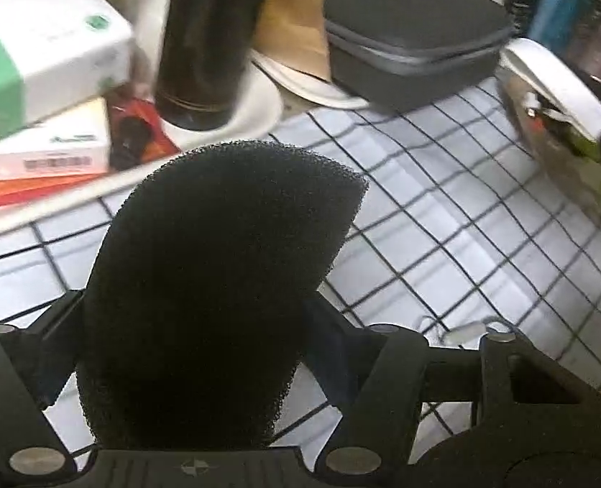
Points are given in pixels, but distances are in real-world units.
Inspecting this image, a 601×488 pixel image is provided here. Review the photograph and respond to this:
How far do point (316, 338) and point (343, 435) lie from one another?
2.30 inches

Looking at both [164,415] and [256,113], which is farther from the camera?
[256,113]

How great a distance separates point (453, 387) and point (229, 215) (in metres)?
0.073

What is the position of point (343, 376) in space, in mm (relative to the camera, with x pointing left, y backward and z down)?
(-10, -117, 30)

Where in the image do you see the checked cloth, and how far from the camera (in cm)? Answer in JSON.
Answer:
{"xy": [428, 218], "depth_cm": 39.2}

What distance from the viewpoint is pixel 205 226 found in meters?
0.136

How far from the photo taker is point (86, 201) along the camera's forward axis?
1.017 ft

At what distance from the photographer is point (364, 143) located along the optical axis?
42.3 cm

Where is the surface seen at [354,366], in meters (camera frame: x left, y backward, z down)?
(-0.012, -0.114, 0.027)

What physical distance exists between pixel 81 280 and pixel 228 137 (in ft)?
0.514

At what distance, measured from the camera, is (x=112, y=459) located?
0.062m

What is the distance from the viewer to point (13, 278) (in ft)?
0.863

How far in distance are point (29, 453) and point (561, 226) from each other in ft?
1.531

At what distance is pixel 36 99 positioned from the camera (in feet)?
0.880

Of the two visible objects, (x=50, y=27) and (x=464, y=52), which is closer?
(x=50, y=27)

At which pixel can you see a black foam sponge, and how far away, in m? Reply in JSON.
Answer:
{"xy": [220, 276], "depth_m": 0.133}

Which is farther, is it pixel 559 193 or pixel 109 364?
pixel 559 193

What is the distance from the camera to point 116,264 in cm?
13.0

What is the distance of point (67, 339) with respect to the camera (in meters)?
0.119
